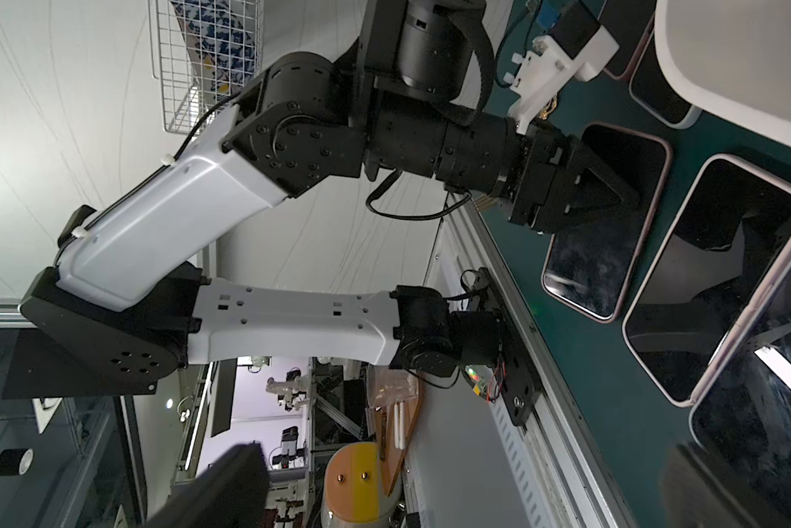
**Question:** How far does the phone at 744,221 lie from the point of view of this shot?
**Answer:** Around 263 millimeters.

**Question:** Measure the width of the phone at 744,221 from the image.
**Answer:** Around 72 millimeters.

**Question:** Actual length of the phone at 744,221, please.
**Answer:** Around 150 millimeters.

